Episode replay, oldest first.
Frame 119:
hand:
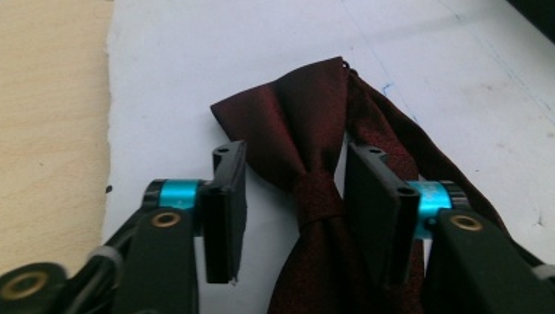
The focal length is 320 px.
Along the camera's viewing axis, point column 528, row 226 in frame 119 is 0.115 m out.
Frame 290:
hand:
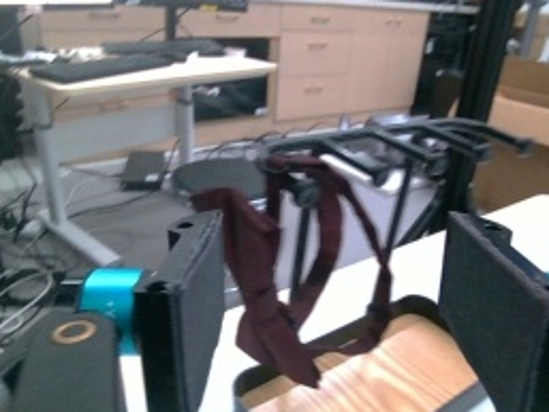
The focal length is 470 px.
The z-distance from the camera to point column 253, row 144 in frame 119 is 0.109 m.
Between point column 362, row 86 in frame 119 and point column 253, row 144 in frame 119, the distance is 0.052 m.
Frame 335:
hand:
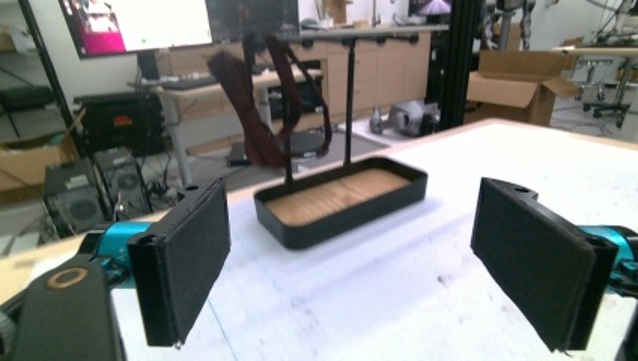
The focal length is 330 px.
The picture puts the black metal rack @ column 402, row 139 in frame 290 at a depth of 0.274 m.
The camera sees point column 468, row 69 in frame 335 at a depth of 1.451 m.
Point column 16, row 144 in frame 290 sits 2.458 m from the camera.
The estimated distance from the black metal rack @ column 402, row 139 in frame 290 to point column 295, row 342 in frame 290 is 0.133 m.
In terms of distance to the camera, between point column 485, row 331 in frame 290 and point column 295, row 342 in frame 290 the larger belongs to point column 295, row 342 in frame 290.
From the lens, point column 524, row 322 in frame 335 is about 0.233 m away.
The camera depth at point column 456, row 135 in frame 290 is 0.300 m.
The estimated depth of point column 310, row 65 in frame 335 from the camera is 2.847 m.
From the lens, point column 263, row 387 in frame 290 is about 0.325 m away.
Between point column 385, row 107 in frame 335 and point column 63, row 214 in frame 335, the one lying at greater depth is point column 385, row 107 in frame 335.
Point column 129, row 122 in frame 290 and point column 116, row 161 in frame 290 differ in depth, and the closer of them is point column 129, row 122 in frame 290.
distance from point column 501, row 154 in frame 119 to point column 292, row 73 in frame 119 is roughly 0.090 m
